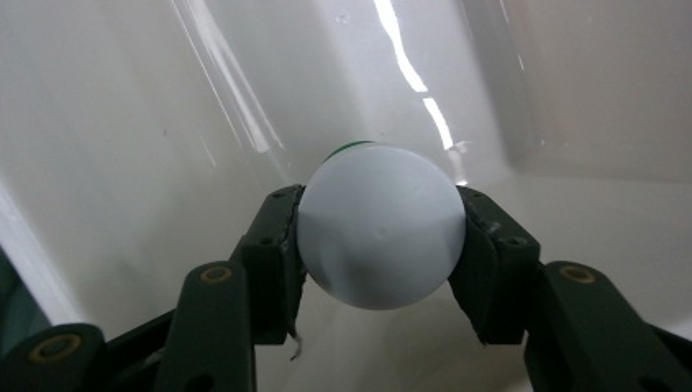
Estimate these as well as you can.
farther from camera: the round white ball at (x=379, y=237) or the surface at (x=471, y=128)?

It's the surface at (x=471, y=128).

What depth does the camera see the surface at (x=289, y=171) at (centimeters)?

Close to 18.7 cm.

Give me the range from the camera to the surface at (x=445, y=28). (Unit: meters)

About 0.175 m from the camera.

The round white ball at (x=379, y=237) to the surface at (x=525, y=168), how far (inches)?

approx 5.5 in

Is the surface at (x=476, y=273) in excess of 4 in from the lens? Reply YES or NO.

NO

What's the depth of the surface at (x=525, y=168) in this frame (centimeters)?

It's 18.8 cm away.

